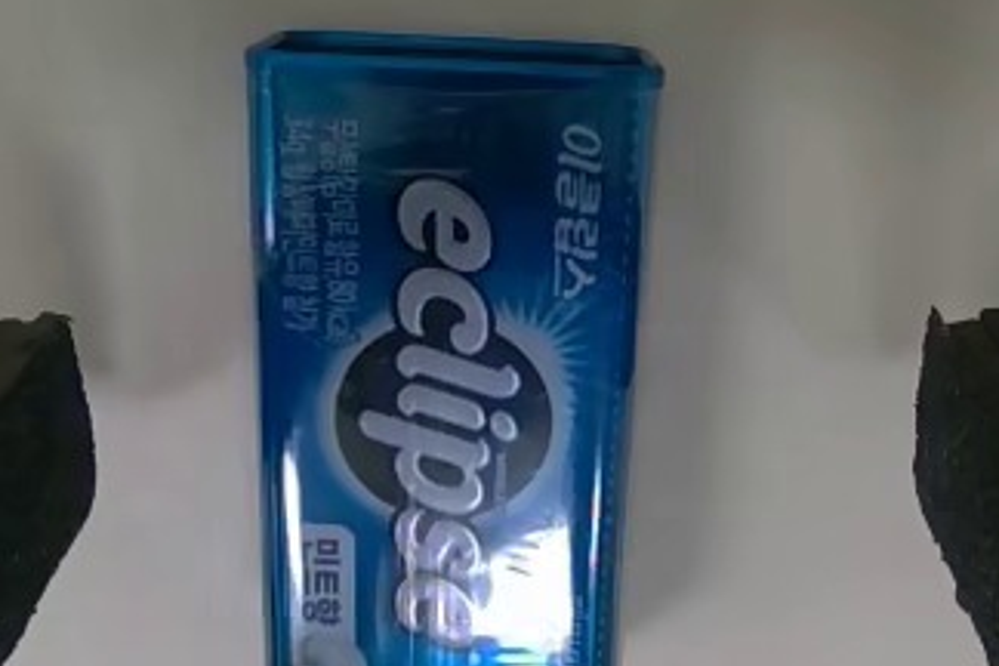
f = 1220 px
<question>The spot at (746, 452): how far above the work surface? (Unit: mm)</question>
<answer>0</answer>
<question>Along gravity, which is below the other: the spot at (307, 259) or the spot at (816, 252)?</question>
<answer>spot at (816, 252)</answer>
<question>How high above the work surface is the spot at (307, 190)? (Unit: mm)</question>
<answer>21</answer>
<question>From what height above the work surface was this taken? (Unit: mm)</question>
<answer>136</answer>
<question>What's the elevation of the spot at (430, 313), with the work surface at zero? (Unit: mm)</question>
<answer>21</answer>
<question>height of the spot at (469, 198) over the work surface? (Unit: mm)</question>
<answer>20</answer>
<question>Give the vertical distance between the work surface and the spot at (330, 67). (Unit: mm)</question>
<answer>20</answer>
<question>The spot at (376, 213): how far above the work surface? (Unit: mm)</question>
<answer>21</answer>
